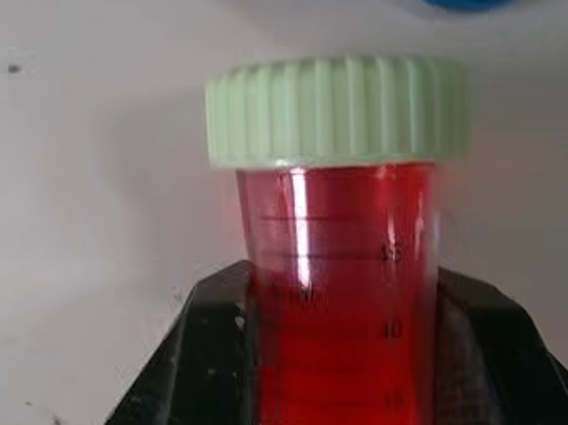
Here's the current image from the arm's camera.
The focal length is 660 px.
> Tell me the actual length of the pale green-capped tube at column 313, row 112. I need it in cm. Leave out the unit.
3.7
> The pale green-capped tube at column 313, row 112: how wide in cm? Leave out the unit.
1.3
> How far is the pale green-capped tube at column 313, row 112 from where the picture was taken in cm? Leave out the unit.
8.2
